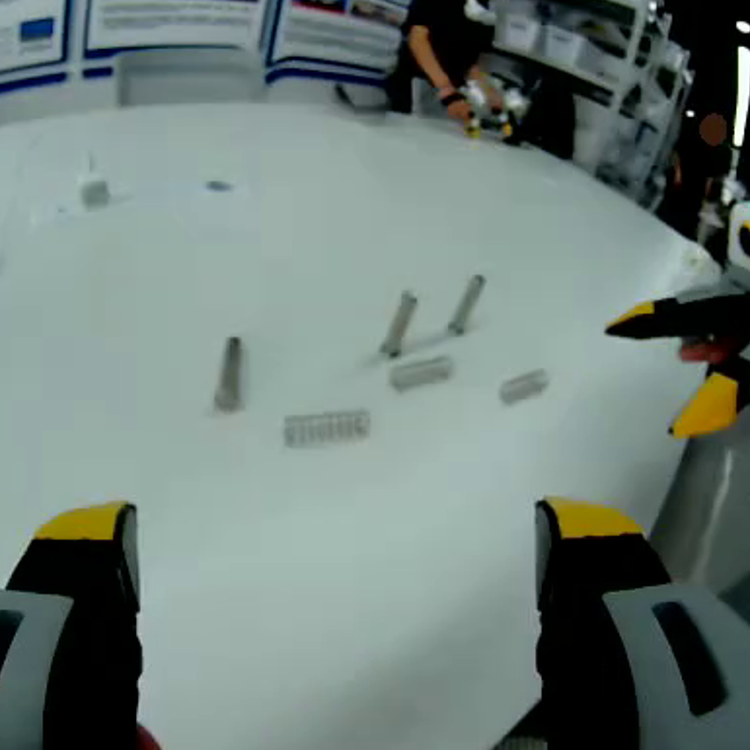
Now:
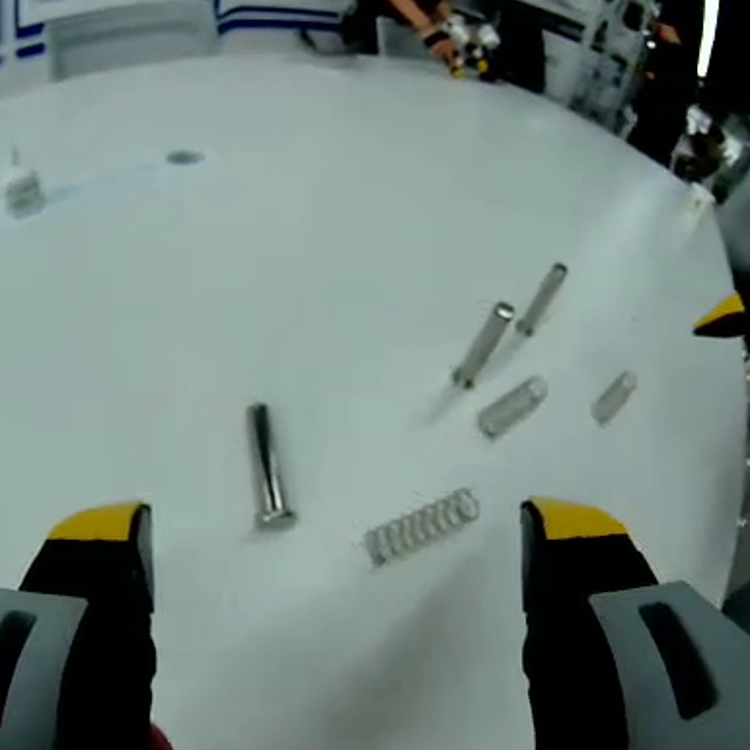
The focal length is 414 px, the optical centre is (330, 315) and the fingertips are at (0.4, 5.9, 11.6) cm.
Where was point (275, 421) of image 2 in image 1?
[244, 350]
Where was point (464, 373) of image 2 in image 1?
[389, 346]
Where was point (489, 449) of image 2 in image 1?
[396, 397]
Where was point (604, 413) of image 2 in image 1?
[510, 396]
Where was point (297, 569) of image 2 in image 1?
[235, 436]
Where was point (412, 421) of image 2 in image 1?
[340, 368]
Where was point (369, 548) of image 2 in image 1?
[286, 432]
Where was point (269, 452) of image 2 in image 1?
[235, 365]
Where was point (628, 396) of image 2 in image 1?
[540, 389]
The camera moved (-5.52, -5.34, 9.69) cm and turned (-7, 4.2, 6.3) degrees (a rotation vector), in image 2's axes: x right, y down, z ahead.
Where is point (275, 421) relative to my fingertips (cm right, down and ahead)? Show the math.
Match in image 1: (244, 350)
Lens distortion: small
Without the rotation = (244, 350) rotated by (7, -4.2, -6.3) degrees = (214, 311)
Disparity in y = 311 - 421 = -110 px
Pixels from centre = 311 - 315 = -4 px
Depth = (focal length · move down - pixels from centre · move ahead) / disparity = (414 · (-5.34) - (-4) · 9.69) / (-110) = (-2210.76 - (-38.76)) / (-110) = -2172 / (-110) = 19.7 cm
Right of the camera ≈ -2.7 cm
Down from the camera ≈ 5.2 cm
Offset = (right, down, depth) - fingertips = (-2.7, 5.2, 19.7) - (0.4, 5.9, 11.6) = (-3.1, -0.7, 8.1) cm
Between the fingers? no
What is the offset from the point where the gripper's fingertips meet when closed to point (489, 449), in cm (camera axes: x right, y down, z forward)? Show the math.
Match in image 1: (396, 397)
Lens distortion: too large to triangulate
Depth ≈ 20.2 cm
Right of the camera ≈ 8.5 cm
Down from the camera ≈ 7.2 cm
Offset = (right, down, depth) - fingertips = (8.5, 7.2, 20.2) - (0.4, 5.9, 11.6) = (8.1, 1.3, 8.6) cm
Between the fingers? no
